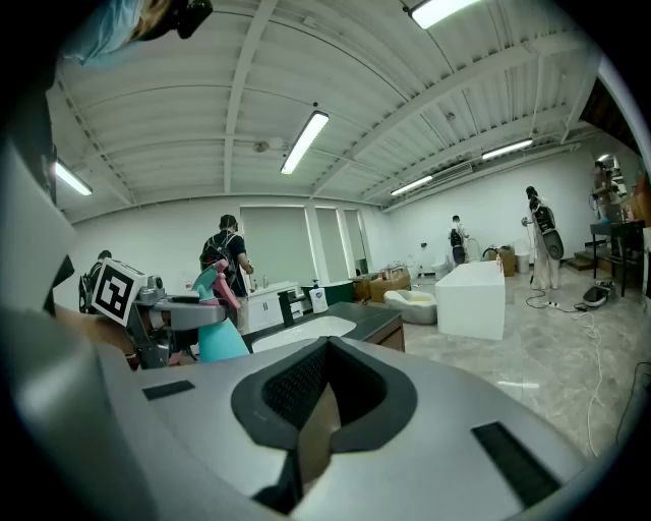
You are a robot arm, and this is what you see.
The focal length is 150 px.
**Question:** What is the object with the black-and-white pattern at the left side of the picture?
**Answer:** It is a white, box-shaped marker bearing a black-and-white square pattern.

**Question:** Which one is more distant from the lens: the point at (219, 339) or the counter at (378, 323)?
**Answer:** counter

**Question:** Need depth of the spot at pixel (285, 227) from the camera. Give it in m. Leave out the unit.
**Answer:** 3.41

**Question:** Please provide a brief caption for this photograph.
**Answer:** Fisheye view of a white-walled workspace

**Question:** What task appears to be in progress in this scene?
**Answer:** A person wearing a backpack appears to be working at a white cabinet or counter, though the exact task is unclear.

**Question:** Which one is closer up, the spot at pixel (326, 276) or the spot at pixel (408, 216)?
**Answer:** spot at pixel (326, 276)

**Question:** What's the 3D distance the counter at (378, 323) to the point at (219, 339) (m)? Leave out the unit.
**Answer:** 0.61

